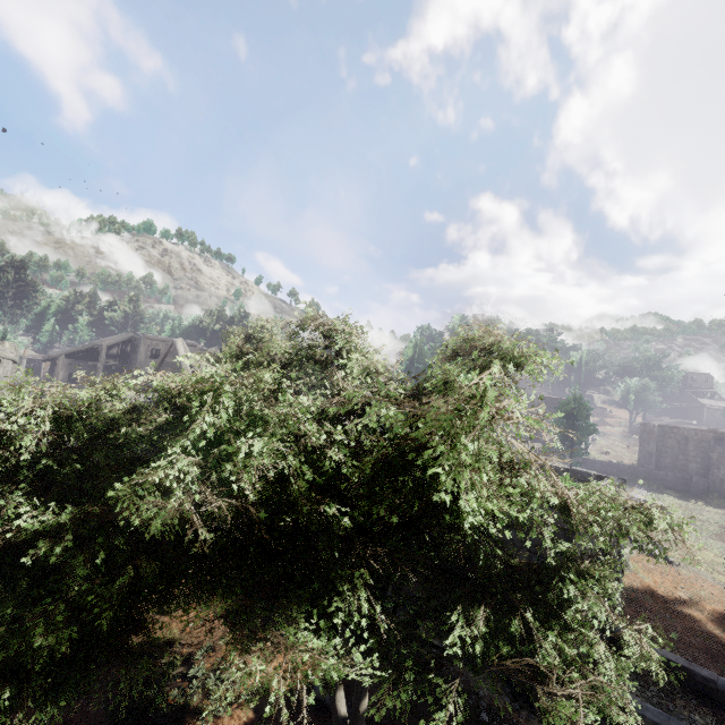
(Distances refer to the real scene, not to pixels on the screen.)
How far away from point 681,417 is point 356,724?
95.4m

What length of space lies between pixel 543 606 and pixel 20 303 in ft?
303

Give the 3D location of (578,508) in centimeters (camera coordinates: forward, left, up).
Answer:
(459, -273, -184)

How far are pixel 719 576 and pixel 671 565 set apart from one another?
8.71ft

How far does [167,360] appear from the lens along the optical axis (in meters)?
23.0

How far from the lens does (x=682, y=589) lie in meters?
15.7

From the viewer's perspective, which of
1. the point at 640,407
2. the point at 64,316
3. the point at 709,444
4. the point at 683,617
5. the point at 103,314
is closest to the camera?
the point at 683,617

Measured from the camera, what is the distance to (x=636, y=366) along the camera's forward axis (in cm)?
7062

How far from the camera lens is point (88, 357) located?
3547 centimetres

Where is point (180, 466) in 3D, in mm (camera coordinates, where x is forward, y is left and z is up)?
(3906, 1959, -1117)

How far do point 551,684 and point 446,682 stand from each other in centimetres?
619

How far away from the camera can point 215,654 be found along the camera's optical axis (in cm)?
959

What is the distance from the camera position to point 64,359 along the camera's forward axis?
30.6 m

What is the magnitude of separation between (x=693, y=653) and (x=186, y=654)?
15.5 meters

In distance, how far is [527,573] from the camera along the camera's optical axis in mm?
5492

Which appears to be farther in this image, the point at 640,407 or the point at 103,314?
the point at 103,314

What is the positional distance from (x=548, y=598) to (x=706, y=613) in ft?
51.5

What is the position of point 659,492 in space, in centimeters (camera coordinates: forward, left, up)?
(3212, -2635, -1149)

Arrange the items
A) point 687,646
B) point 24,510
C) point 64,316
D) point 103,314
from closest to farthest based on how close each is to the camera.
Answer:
point 24,510
point 687,646
point 103,314
point 64,316

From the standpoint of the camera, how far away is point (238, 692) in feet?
26.8

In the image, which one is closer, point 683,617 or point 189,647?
point 189,647

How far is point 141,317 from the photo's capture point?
65.9 meters

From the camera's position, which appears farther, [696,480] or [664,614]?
[696,480]
